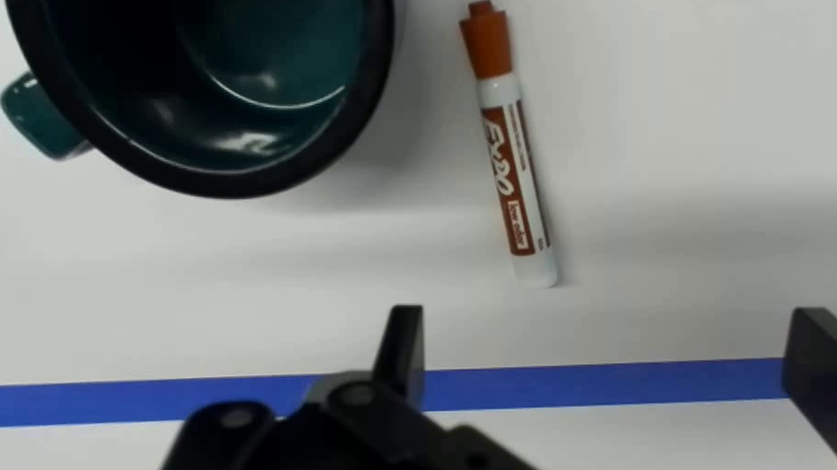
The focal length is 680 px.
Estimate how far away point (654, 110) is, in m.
0.284
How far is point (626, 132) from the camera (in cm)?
28.8
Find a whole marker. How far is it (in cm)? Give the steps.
Position in the image: (512, 152)
Edges: (479, 1), (538, 287)
Size in pixels = √((538 - 479)² + (287 - 1)²) = 292 px
Physical size ≈ 12.3 cm
Depth = focal length · physical size / size in pixels = 680 · 12.3 / 292 = 28.6 cm
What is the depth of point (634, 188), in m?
0.297
